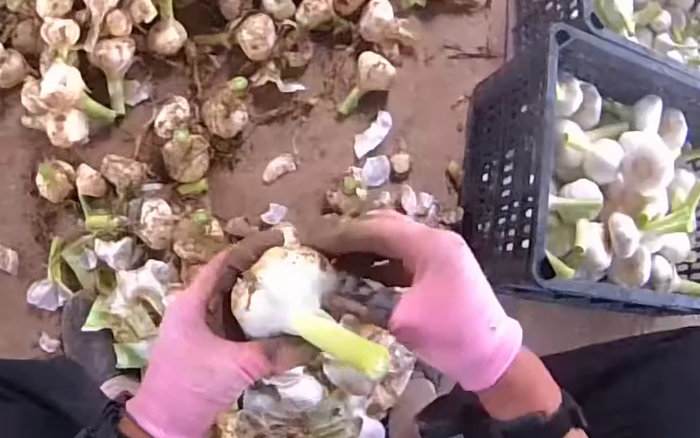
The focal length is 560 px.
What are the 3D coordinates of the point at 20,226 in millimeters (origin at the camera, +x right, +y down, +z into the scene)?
(-431, 22, 640)

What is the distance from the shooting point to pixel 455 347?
31.4 cm

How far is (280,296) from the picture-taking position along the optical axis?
329 mm

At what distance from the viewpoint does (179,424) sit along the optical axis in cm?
30.3

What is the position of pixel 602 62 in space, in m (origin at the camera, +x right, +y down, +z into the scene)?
(0.325, -0.181, 0.629)

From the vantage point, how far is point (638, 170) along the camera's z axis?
0.60m

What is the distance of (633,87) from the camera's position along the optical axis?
67.3cm

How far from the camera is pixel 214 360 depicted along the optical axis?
31.4 cm

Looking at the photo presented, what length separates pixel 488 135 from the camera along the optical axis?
2.458 ft

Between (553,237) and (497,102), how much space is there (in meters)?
0.20

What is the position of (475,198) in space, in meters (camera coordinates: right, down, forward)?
(0.174, -0.024, 0.752)

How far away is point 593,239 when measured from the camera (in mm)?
625

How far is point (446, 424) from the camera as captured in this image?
34.5 centimetres
